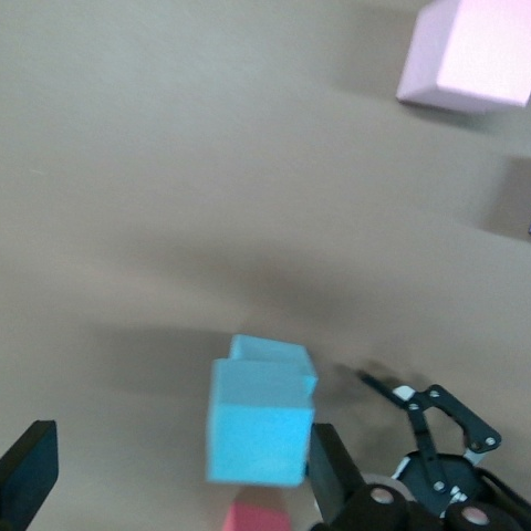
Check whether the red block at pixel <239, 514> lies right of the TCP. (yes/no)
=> Yes.
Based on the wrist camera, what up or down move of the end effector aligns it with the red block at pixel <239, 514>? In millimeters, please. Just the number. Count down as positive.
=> 203
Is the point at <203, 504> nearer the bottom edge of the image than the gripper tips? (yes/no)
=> Yes.
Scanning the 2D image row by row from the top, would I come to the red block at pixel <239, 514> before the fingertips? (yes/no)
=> No.
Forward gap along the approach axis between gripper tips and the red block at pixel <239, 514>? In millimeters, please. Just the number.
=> 242
